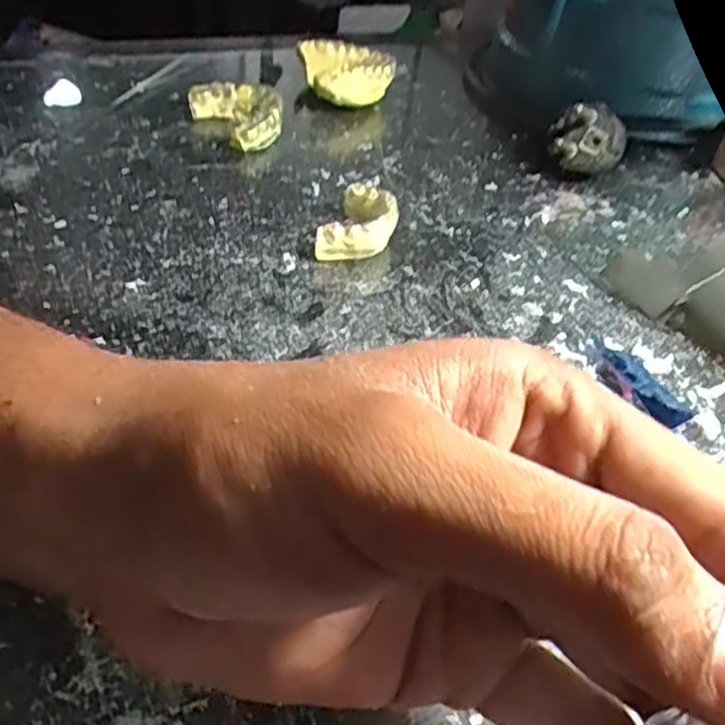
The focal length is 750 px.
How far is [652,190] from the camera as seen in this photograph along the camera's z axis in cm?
41.4

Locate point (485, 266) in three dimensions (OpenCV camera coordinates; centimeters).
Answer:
(5.5, -4.3, 33.4)

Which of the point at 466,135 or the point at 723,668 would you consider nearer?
the point at 723,668

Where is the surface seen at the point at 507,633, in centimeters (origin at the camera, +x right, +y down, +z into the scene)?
(3.0, 5.5, 15.3)

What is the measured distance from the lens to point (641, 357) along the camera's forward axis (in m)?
0.293

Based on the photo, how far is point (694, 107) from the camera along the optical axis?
1.451 feet

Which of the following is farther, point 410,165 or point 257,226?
point 410,165

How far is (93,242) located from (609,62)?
0.326 m

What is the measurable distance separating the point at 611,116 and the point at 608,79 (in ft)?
0.284

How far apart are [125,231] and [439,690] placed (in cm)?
24.1

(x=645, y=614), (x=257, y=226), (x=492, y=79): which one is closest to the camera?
(x=645, y=614)

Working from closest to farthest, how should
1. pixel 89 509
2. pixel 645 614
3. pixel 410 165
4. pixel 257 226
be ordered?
1. pixel 645 614
2. pixel 89 509
3. pixel 257 226
4. pixel 410 165

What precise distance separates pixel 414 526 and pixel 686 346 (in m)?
0.238

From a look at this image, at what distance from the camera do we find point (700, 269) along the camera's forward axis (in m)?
0.306

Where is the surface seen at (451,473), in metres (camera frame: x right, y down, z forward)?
(0.012, 0.016, 0.105)

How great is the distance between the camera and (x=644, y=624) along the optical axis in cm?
10.0

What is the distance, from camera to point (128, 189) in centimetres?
34.7

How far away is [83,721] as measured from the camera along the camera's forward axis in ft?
0.559

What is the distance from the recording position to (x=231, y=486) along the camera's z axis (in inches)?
4.44

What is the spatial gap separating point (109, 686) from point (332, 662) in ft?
0.202

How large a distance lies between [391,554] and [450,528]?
0.010m

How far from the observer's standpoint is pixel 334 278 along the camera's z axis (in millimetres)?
316

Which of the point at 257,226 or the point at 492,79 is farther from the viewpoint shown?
the point at 492,79
